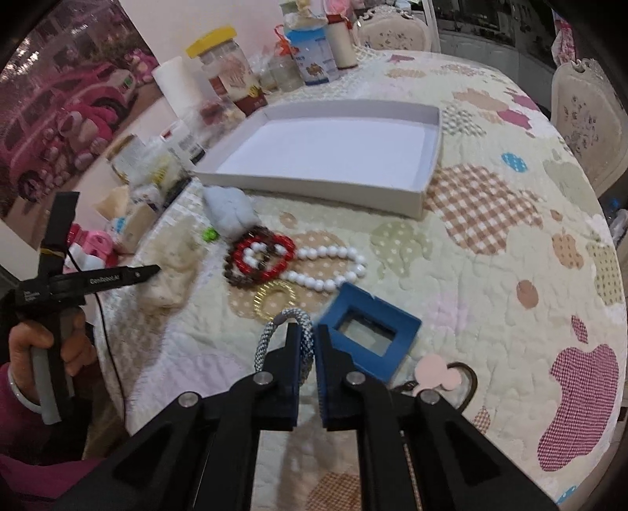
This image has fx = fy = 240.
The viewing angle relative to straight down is 37 deg.
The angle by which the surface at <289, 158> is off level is 1 deg.
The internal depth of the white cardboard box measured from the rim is 3 centimetres.
